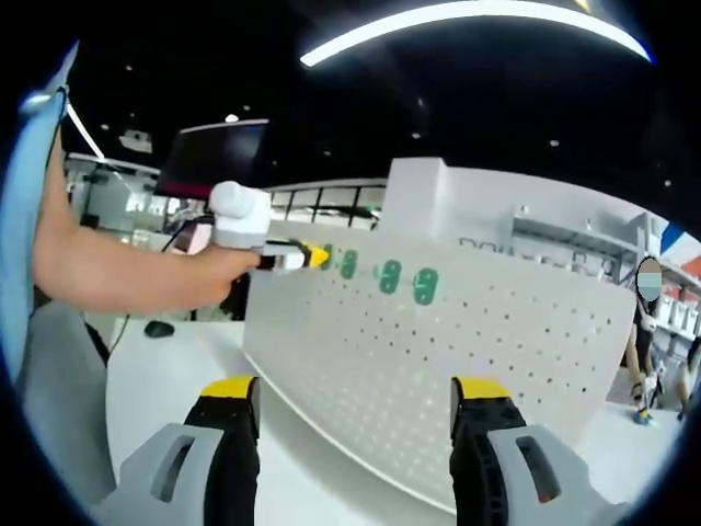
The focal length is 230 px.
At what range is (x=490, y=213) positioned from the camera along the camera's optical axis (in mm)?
2327

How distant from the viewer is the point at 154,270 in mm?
172

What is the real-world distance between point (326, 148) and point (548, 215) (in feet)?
10.483

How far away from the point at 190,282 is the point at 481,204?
2.892 meters

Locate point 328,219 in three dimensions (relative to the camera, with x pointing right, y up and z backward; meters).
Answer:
(-0.525, 1.038, -4.512)

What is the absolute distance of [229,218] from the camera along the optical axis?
0.226 m

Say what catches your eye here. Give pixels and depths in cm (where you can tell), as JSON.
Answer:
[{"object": "dark mouse", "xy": [160, 329], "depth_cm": 46.1}, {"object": "plate", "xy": [471, 362], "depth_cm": 22.3}, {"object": "white table", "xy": [154, 378]}]

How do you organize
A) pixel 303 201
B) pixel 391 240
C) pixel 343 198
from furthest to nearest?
pixel 303 201 > pixel 343 198 > pixel 391 240

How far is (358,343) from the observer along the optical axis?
325 mm

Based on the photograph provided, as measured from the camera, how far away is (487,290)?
221mm

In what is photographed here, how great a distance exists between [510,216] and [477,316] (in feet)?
6.662

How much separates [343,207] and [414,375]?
4280mm

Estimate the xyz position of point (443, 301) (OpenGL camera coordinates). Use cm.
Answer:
(10.3, -3.5, -25.4)

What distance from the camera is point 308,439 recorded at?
328 mm

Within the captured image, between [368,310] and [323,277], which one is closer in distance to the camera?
[368,310]

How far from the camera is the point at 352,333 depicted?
334 mm

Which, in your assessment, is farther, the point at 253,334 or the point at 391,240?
the point at 253,334

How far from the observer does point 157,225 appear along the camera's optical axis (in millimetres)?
3457
